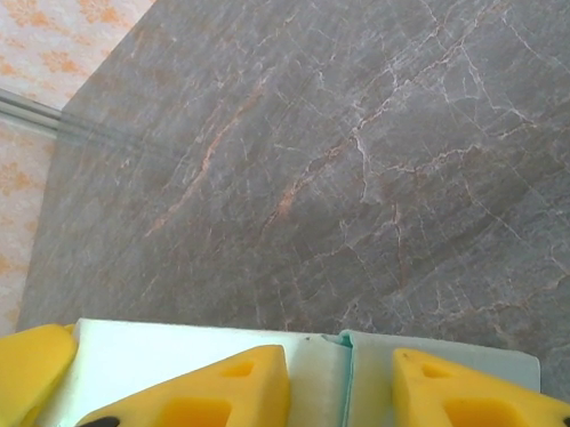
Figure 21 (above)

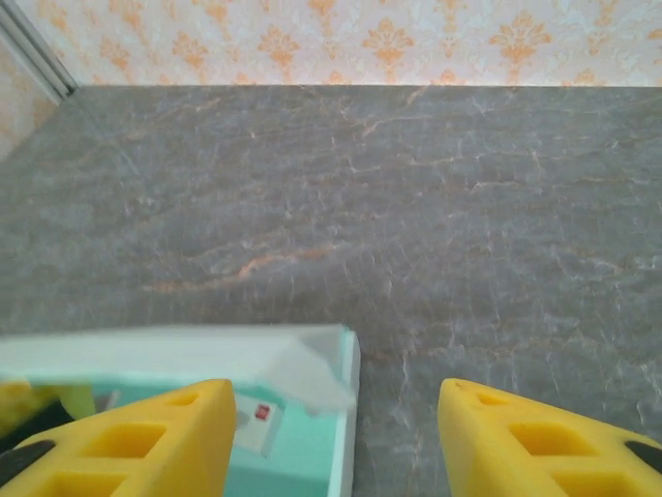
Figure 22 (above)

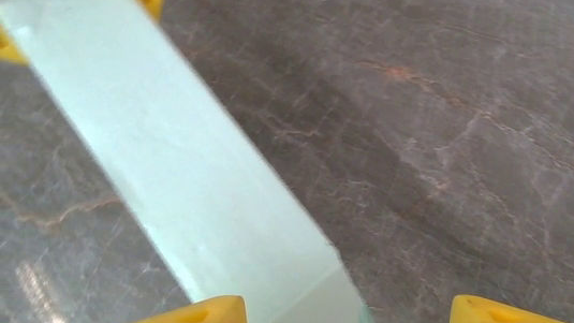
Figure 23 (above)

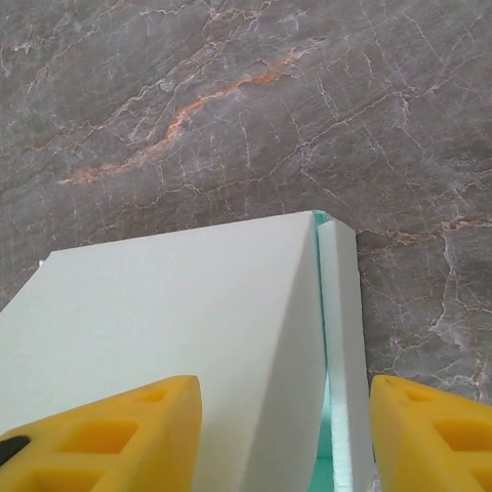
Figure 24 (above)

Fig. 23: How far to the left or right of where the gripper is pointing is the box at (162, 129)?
5.8 centimetres to the left or so.
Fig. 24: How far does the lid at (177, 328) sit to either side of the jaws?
Around 3.4 centimetres to the left.
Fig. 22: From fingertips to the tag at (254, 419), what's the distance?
It's 18.9 centimetres.
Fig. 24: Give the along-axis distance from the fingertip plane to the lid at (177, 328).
3.3 centimetres from the fingertips.
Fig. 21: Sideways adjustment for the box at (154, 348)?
Estimate: 5.7 centimetres to the left.
